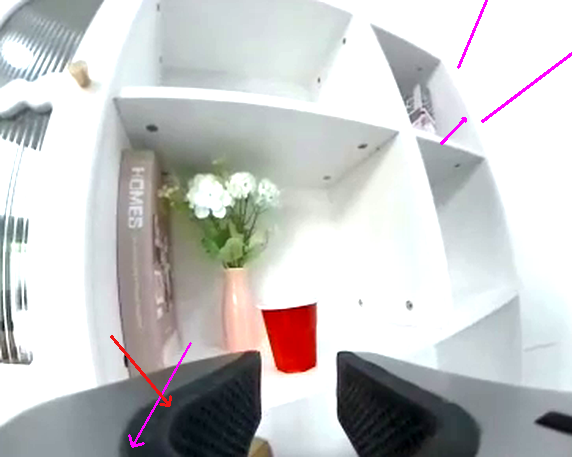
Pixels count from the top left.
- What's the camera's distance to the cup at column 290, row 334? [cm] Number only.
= 23.6
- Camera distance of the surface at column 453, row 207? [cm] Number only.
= 52.3
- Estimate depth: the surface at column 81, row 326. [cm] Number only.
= 14.2
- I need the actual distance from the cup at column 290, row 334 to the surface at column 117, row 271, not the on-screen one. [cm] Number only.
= 19.6
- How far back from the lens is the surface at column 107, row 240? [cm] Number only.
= 20.4
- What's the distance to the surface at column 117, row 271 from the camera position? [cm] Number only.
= 22.1
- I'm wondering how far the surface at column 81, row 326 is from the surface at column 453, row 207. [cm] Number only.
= 70.4
